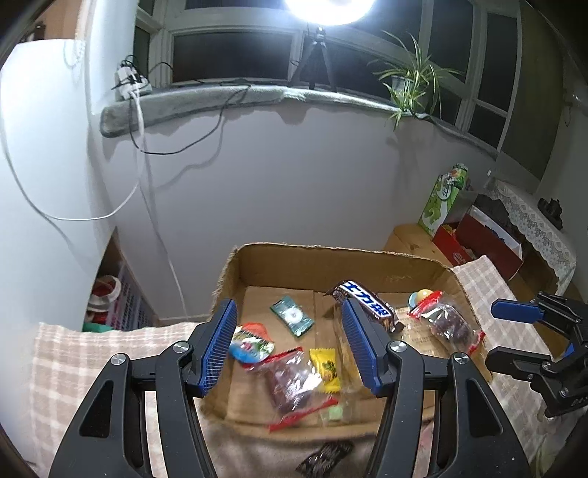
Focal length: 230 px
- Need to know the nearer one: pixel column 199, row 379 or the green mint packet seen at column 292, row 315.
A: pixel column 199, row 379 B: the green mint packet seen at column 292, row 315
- A: pixel column 199, row 379
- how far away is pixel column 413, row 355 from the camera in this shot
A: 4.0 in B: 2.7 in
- B: 2.7 in
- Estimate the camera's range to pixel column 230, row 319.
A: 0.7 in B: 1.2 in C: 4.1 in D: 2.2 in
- C: 4.1 in
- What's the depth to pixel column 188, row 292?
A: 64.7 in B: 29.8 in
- B: 29.8 in
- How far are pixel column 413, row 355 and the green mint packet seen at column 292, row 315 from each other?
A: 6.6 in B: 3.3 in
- A: 6.6 in
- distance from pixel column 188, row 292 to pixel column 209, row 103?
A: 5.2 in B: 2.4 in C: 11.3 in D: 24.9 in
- D: 24.9 in
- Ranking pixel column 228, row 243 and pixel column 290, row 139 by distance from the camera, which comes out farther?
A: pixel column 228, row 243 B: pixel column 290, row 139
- A: pixel column 228, row 243
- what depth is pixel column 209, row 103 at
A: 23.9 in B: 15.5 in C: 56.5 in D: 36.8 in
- B: 15.5 in
